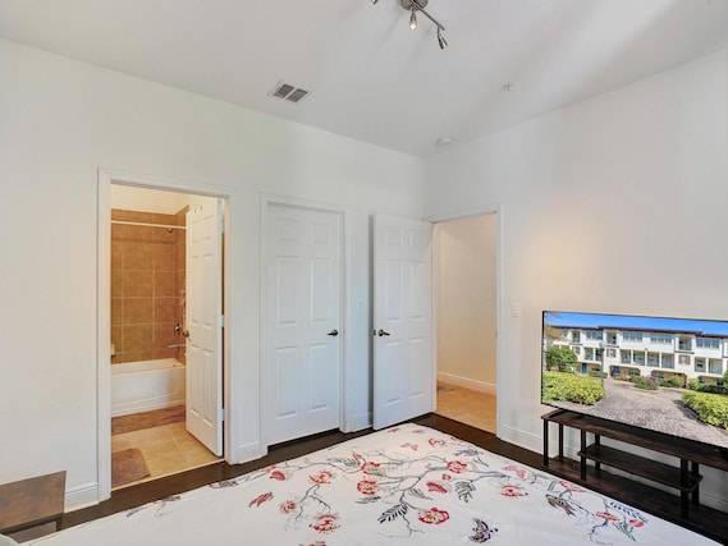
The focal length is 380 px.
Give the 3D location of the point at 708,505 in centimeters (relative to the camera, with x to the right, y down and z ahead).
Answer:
(211, 143, 235)

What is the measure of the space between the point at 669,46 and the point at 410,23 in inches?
63.9

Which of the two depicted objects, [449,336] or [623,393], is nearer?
[623,393]

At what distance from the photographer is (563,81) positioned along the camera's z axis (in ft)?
8.92

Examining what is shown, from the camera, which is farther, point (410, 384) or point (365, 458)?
point (410, 384)

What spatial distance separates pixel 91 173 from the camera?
238cm

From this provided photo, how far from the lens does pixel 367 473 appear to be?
149 centimetres

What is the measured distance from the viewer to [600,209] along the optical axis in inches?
113

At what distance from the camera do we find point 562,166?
3.08 metres

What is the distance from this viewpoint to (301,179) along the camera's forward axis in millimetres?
3322

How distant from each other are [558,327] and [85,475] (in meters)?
3.34

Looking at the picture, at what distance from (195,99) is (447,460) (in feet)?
9.50

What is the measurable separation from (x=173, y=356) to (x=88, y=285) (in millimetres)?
2615

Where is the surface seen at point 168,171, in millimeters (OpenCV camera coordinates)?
(-1398, -721, 2655)

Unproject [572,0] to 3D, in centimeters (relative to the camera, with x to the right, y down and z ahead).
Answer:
(111, -145, 203)

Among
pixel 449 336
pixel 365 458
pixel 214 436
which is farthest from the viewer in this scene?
pixel 449 336

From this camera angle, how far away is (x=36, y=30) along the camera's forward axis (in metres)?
2.07

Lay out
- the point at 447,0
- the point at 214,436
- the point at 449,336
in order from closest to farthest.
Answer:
the point at 447,0 < the point at 214,436 < the point at 449,336

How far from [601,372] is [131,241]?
16.4 feet

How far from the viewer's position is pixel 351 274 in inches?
143

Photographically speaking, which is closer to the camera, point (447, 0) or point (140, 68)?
point (447, 0)

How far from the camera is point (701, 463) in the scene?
209 centimetres

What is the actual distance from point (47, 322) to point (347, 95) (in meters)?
2.53
